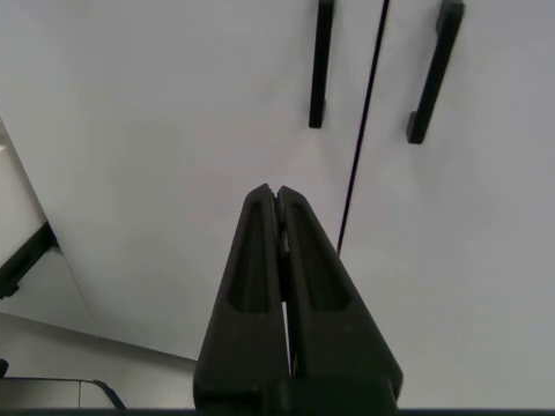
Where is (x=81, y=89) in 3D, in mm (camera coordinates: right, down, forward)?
(-185, -112, 343)

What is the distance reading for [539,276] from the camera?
36.9 centimetres

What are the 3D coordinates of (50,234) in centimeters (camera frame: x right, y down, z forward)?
(-31.8, 3.7, 50.3)

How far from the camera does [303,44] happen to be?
0.28 metres

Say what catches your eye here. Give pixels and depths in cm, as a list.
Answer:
- white cabinet door (170, 127): 34.9 cm

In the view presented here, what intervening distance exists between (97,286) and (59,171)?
0.688 feet

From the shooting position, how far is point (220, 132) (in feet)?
1.12

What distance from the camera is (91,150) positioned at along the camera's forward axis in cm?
38.7

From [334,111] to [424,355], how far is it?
33.8cm

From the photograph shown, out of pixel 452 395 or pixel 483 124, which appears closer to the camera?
pixel 483 124

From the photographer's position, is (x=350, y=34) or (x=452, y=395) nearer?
(x=350, y=34)

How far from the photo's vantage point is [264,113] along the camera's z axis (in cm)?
32.1

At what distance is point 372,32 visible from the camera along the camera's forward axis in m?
0.27

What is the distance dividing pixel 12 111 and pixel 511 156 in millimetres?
470

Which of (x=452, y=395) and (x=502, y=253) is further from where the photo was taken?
(x=452, y=395)

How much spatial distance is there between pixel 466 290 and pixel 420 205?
0.395 feet

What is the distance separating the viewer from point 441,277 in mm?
393

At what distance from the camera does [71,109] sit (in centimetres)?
36.0
